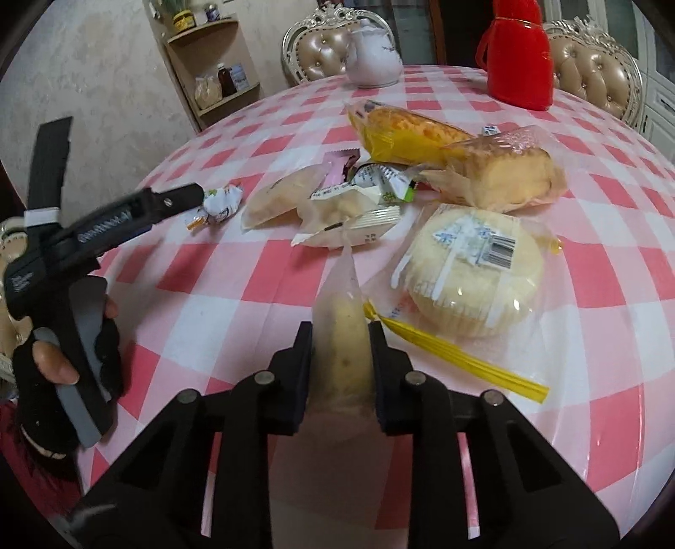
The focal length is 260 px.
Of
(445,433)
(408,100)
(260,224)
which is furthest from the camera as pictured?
(408,100)

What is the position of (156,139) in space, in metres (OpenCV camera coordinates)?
(-0.695, -0.469, 0.708)

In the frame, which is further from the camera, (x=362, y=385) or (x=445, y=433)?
(x=362, y=385)

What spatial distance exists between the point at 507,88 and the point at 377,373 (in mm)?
494

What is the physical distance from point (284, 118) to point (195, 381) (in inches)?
18.00

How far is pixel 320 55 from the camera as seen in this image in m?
0.900

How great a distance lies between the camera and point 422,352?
12.1 cm

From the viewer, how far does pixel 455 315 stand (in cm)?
9.1

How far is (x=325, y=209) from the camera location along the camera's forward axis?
164 millimetres

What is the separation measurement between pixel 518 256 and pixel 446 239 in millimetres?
35

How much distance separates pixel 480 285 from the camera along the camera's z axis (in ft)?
0.300

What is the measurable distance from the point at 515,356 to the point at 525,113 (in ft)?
1.349

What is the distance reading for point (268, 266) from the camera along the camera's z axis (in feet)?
0.607

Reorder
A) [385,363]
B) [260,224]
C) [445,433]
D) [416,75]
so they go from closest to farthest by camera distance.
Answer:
[445,433] < [385,363] < [260,224] < [416,75]

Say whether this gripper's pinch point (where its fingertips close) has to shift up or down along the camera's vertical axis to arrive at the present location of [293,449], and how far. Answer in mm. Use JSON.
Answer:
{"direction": "down", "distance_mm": 54}

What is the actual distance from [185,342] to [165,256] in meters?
0.125

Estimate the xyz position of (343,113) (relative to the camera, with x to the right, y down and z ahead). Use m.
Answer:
(0.003, -0.249, 0.377)

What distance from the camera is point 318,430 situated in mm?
107

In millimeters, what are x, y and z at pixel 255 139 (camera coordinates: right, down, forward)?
(-145, -211, 385)

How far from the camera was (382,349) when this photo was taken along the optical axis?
0.095 metres

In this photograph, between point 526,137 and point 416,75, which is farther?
point 416,75

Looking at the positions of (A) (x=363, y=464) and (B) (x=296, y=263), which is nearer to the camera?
(A) (x=363, y=464)

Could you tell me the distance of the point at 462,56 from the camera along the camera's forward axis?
1292mm

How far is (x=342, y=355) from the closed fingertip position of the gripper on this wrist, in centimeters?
3.4

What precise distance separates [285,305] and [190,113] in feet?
3.186

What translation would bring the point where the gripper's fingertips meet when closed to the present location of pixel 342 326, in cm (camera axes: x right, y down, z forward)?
(-0.1, -1.1, -2.4)

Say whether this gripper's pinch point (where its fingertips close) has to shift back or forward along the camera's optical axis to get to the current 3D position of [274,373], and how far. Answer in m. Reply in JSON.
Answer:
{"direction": "back", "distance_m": 0.046}
